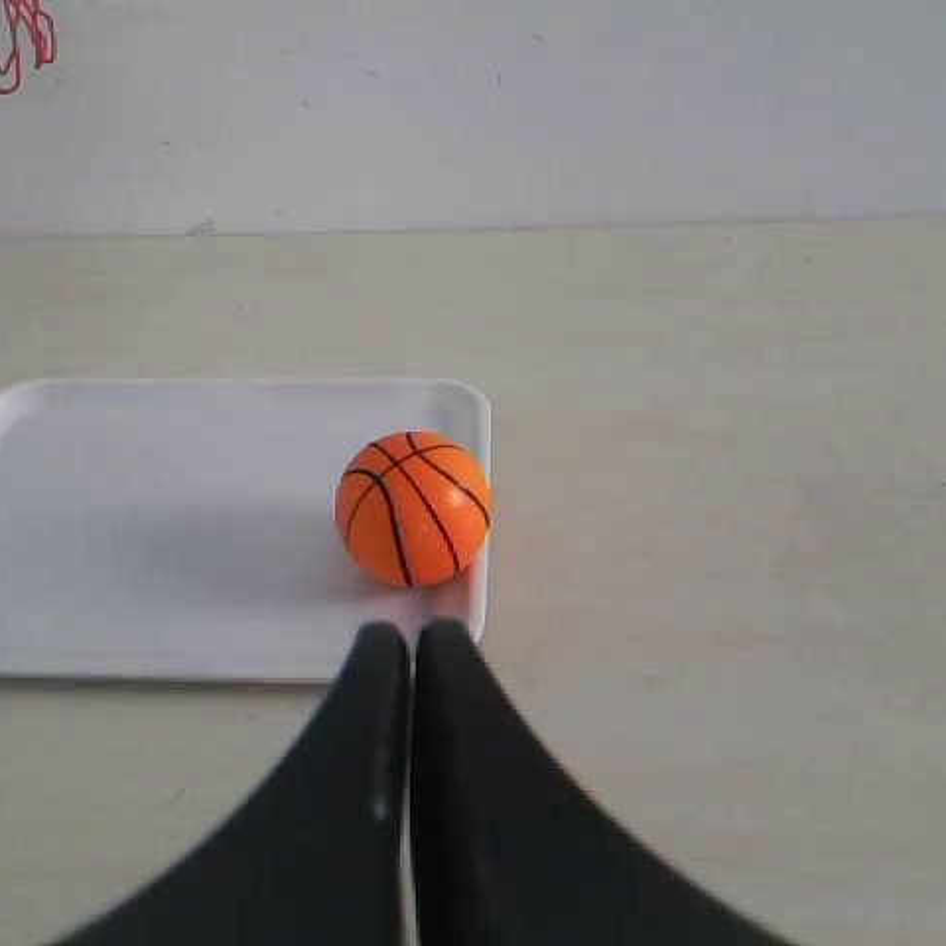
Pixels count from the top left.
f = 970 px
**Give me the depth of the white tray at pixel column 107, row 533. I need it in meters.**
It's about 0.426 m away.

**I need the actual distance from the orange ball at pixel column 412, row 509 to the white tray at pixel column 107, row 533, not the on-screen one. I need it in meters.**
Around 0.156 m.

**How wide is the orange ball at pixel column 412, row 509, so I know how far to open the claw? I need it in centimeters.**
The orange ball at pixel column 412, row 509: about 5.9 cm.

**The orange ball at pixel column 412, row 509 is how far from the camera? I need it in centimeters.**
Depth: 34.9 cm.

